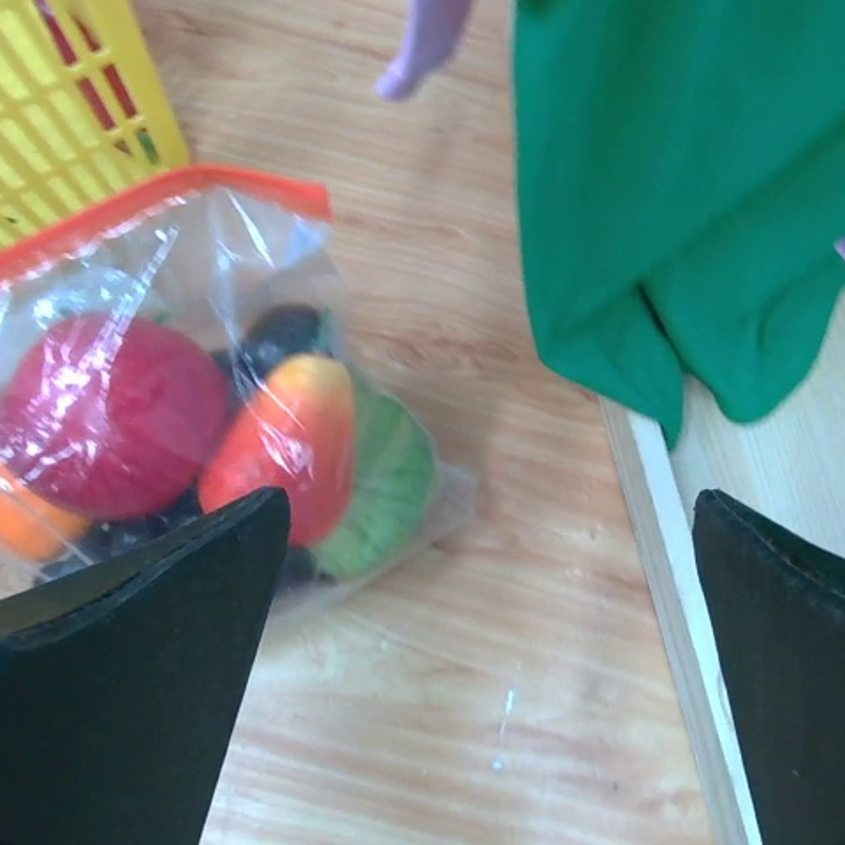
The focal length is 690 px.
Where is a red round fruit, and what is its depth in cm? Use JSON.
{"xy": [110, 418], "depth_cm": 24.3}
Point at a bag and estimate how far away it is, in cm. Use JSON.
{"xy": [157, 361], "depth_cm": 25.0}
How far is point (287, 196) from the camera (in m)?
0.23
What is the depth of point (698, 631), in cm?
34.0
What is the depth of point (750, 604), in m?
0.12
